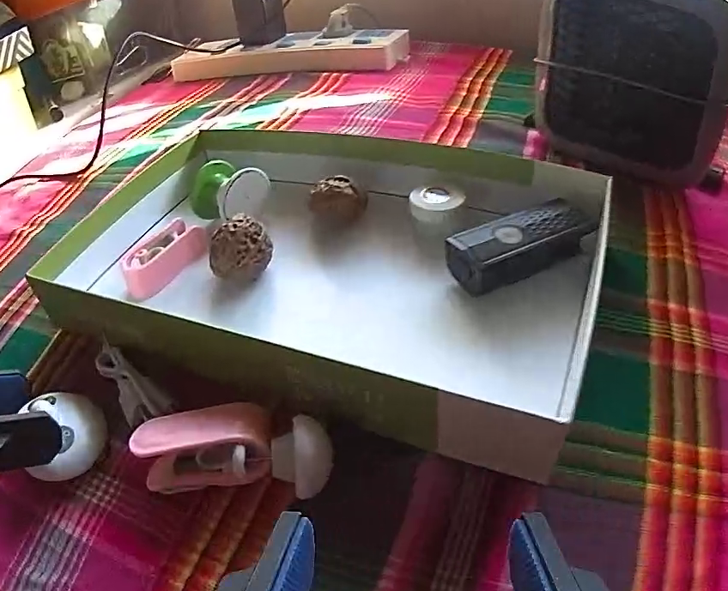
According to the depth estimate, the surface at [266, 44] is 51 cm from the camera.
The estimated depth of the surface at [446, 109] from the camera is 38 cm.
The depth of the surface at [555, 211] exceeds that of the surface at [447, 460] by 6 cm.
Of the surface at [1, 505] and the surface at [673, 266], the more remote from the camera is the surface at [673, 266].
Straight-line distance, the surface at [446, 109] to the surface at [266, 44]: 25 cm.
